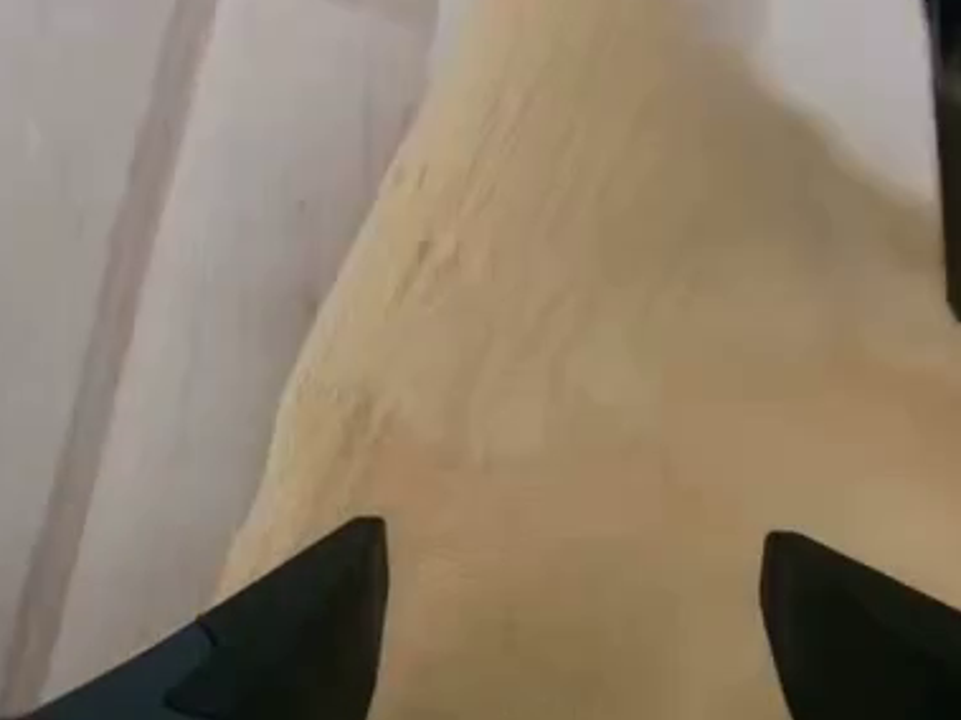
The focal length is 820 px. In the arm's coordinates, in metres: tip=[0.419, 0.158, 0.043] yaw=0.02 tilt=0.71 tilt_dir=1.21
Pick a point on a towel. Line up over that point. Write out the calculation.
Towel: at (627, 386)
Spot straight below the gripper: (492, 581)
Gap right in the picture: about 0.029 m
Gap up in the picture: about 0.039 m
Picture right, in the arm's axes = (cos(yaw), sin(yaw)) = (cos(0.02), sin(0.02)) = (1.000, 0.020)
Picture up, in the arm's axes = (-sin(yaw), cos(yaw)) = (-0.020, 1.000)
Move = gap right * picture right + gap up * picture up = 0.029 * (1.000, 0.020) + 0.039 * (-0.020, 1.000) = (0.028, 0.040) m
New position = tip + move = (0.419, 0.158) + (0.028, 0.040) = (0.447, 0.198) m
Distance to move = sqrt(0.028^2 + 0.040^2) = 0.049 m
Lined up to begin with (within 0.02 m)? 0.049 >= 0.02, so no
